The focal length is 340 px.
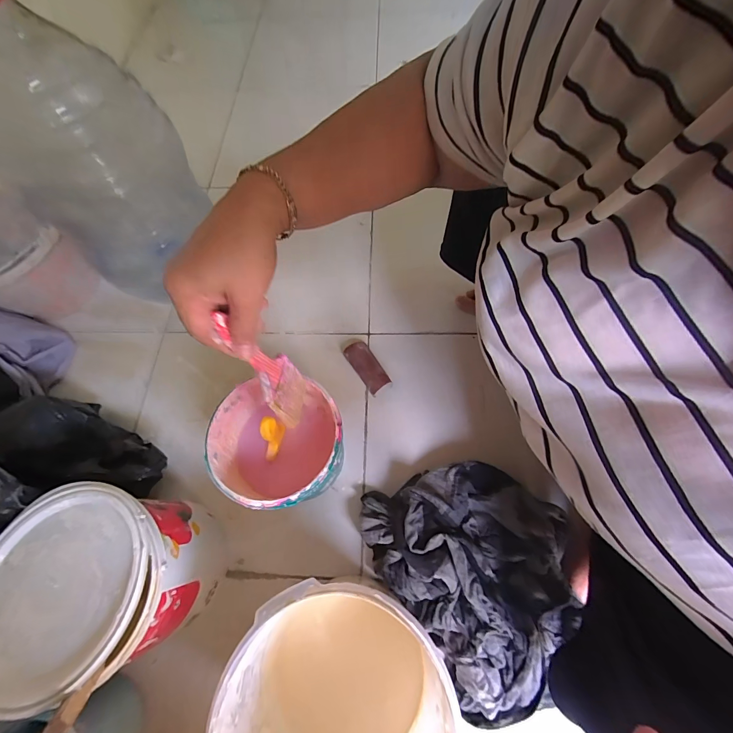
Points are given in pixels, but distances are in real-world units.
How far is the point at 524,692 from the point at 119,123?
87.0cm

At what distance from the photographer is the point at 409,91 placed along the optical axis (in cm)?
27.6

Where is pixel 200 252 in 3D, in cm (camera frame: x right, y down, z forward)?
(-11.7, -8.0, 23.8)

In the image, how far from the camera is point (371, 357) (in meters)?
0.583

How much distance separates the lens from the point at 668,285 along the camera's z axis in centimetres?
18.3

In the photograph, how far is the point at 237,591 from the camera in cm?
47.3

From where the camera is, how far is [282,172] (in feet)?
0.811

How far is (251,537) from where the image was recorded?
19.72 inches

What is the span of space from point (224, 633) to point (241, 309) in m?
0.456

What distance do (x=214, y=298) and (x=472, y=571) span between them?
1.376 ft

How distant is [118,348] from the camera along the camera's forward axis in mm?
632

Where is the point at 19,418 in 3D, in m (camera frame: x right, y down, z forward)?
(-0.465, 0.069, 0.453)

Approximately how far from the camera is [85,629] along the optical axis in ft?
0.958

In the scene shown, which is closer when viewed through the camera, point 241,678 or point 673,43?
point 673,43

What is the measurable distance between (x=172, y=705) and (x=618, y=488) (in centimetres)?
59.0

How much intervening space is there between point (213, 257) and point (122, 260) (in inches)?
19.07

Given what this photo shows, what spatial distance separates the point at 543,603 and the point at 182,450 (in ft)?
1.814

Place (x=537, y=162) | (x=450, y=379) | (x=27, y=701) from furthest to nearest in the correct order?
(x=450, y=379) → (x=27, y=701) → (x=537, y=162)

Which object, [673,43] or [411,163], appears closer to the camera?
[673,43]

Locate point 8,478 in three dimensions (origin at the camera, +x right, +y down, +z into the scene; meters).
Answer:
(-0.352, 0.110, 0.332)

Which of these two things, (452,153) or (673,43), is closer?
(673,43)

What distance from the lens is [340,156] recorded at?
26.4 cm

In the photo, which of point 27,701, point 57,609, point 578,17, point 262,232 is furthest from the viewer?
point 57,609
